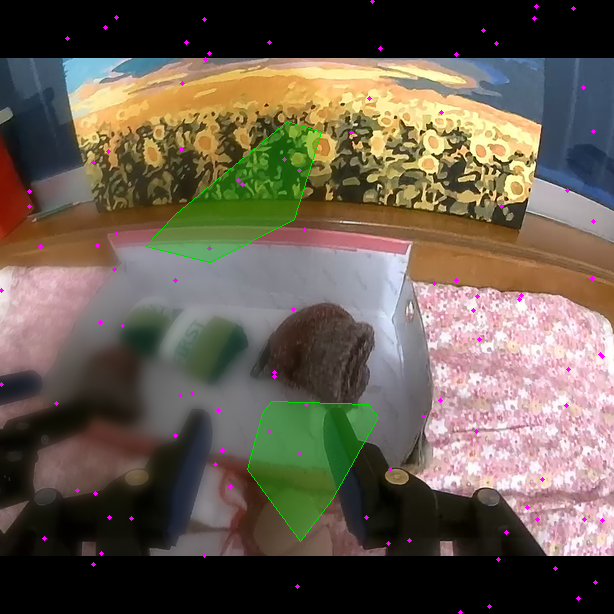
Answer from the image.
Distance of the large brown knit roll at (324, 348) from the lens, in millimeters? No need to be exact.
167
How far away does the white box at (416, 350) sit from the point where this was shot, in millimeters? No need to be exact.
219
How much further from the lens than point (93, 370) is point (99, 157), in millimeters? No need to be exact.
91
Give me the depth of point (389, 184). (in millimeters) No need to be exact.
281
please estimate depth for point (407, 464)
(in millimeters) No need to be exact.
149
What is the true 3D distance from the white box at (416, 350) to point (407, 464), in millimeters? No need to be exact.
90
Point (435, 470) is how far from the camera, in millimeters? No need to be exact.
195
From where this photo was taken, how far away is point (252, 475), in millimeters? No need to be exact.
157
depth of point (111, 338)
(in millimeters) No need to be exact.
272
